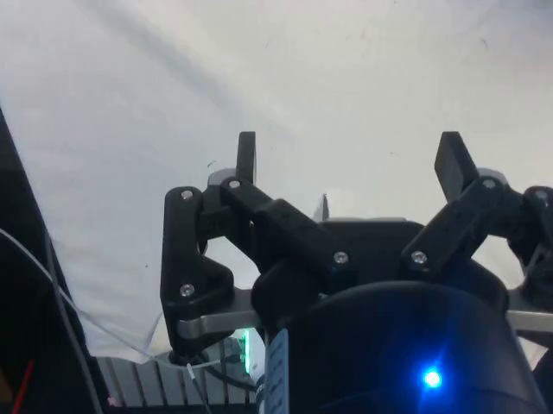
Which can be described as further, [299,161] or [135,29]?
[299,161]

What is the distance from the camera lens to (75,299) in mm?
833

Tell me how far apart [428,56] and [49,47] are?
403mm

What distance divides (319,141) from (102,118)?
258 mm

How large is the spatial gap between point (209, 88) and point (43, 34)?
0.177 metres

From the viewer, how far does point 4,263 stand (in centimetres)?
131.6

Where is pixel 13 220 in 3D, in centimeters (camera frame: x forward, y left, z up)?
(136.1, 68.0, -1.1)

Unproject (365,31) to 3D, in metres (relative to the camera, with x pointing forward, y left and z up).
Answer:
(0.554, -0.091, 0.194)

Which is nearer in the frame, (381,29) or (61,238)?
(381,29)

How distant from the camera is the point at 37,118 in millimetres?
614

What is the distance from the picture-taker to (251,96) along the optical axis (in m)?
0.602

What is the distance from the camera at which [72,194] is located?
69.1cm

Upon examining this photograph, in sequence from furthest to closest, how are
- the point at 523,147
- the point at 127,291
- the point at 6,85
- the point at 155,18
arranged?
the point at 127,291, the point at 523,147, the point at 6,85, the point at 155,18

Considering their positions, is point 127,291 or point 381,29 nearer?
point 381,29

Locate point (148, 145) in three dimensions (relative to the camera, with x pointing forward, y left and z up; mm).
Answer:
(643, 159, 87)

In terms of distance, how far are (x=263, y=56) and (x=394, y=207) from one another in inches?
11.02

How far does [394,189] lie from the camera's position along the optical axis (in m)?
0.697

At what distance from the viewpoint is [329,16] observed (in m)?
0.543

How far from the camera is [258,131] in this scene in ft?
2.077

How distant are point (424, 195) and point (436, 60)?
0.192 metres

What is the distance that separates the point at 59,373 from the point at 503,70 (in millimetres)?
1231

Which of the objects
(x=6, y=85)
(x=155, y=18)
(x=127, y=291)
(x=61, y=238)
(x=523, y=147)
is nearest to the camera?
(x=155, y=18)

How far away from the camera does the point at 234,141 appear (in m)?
0.641
